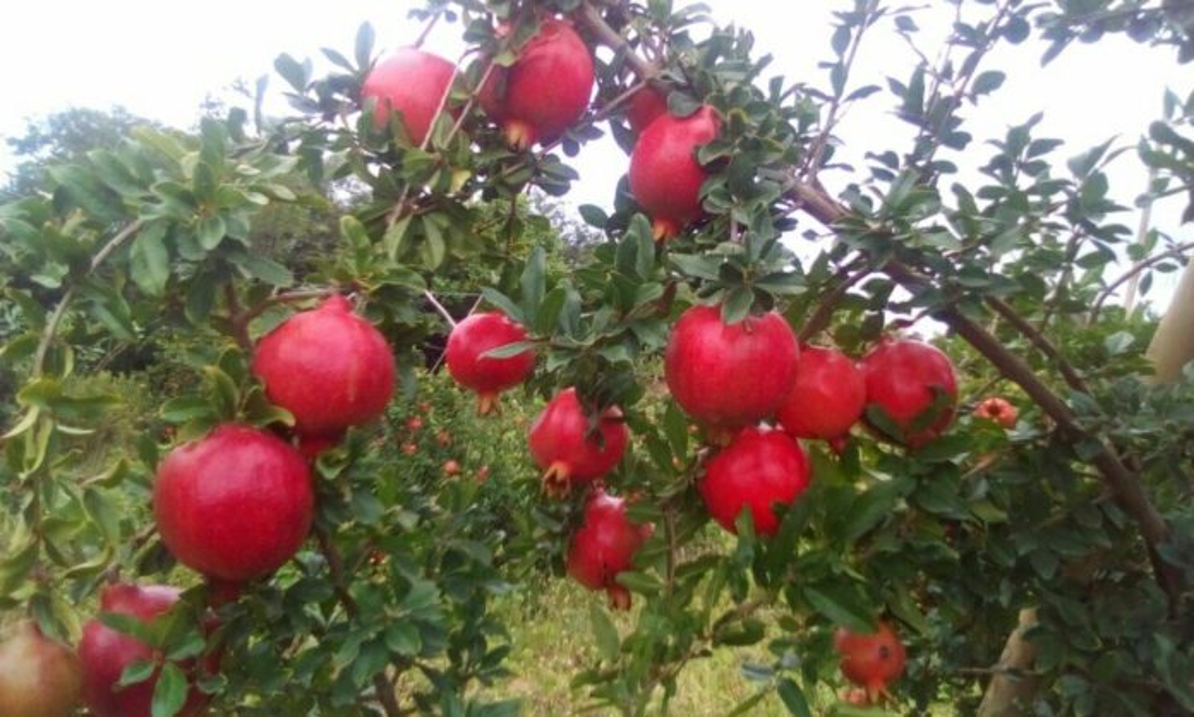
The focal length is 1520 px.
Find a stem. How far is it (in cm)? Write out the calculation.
Location: (72, 294)
Opposite edges: (33, 376), (136, 220)
Size in pixels = sqrt((136 - 33)^2 + (376 - 220)^2) = 187 px
Real size ≈ 10.8 cm
Depth = focal length * real size / size in pixels = 1520 * 10.8 / 187 = 87.8 cm
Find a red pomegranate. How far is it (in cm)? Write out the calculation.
Location: (234, 503)
Opposite edges: (153, 512), (313, 494)
Size in pixels = sqrt((313 - 153)^2 + (512 - 494)^2) = 161 px
Real size ≈ 9.4 cm
Depth = focal length * real size / size in pixels = 1520 * 9.4 / 161 = 88.7 cm
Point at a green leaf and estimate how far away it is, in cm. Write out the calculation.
Location: (151, 259)
Opposite edges: (151, 223), (151, 295)
Size in pixels = 295 - 223 = 72 px
Real size ≈ 4.1 cm
Depth = focal length * real size / size in pixels = 1520 * 4.1 / 72 = 86.6 cm
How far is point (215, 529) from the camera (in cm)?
88.5
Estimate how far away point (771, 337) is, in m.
0.92
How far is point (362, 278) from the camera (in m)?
0.94
